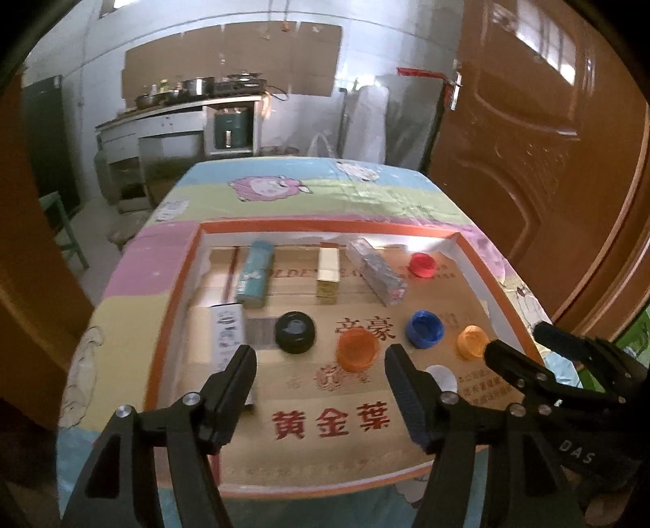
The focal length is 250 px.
Operator: If I want to set a napkin beside the black cap at (294, 327) on the side facing the blue cap at (425, 330), which side of the black cap at (294, 327) is that in the image, right or left?
Robot: right
Operator: If this photo were turned upside down, would the black cap at (294, 327) show up to the left or right of the blue cap at (425, 330)?
Robot: right
